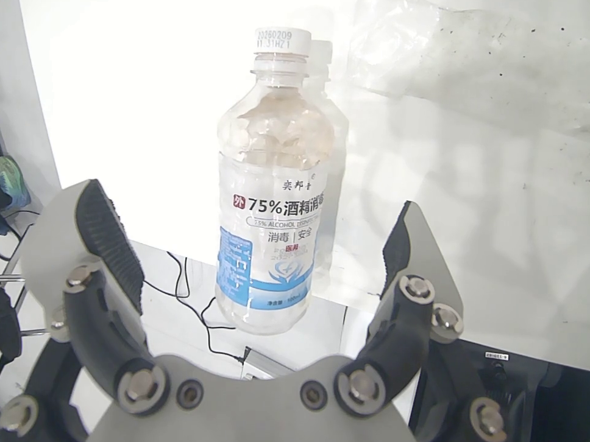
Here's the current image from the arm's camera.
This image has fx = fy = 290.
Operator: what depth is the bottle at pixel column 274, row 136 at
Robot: 14.9 cm from the camera.
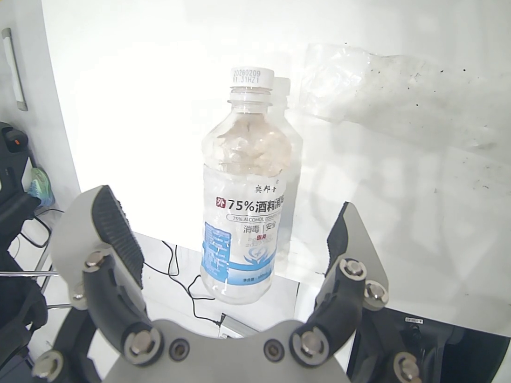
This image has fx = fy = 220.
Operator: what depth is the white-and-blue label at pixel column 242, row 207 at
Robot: 14.4 cm from the camera.
